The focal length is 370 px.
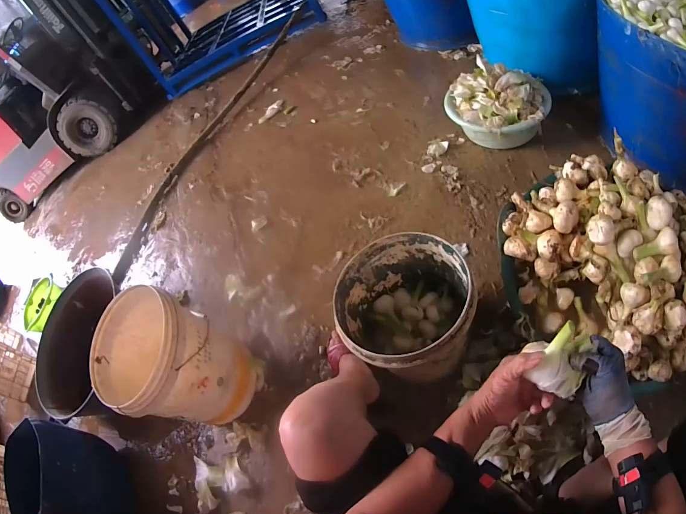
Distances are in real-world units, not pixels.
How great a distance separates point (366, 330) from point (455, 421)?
0.425 meters

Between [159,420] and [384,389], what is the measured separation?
0.707 meters

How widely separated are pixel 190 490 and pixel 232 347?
0.443 metres

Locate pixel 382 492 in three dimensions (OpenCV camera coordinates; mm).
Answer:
(44, 256, 343)

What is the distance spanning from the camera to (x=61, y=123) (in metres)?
1.857

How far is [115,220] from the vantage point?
5.254 feet

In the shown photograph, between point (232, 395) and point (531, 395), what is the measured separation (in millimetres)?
665

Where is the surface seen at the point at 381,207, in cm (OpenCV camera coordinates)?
(11.3, -14.4, 106.8)

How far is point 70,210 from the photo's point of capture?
1.967 m

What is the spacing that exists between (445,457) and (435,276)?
0.458 metres

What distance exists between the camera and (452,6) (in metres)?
1.241

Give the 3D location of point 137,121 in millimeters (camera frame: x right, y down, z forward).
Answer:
(-1383, -912, 2098)

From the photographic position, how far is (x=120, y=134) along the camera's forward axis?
2.125 metres

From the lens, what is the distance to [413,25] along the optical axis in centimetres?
138.6

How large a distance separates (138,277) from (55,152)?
1.685m

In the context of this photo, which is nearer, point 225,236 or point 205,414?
point 205,414

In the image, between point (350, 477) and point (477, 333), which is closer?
point (350, 477)

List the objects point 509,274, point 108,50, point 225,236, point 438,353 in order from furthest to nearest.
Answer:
point 108,50 → point 225,236 → point 509,274 → point 438,353

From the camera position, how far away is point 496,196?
0.936 meters

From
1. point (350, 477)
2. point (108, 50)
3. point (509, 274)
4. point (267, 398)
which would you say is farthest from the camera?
point (108, 50)

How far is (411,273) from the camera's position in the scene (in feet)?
2.646

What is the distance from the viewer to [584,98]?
0.959m

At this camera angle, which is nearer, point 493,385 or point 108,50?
point 493,385
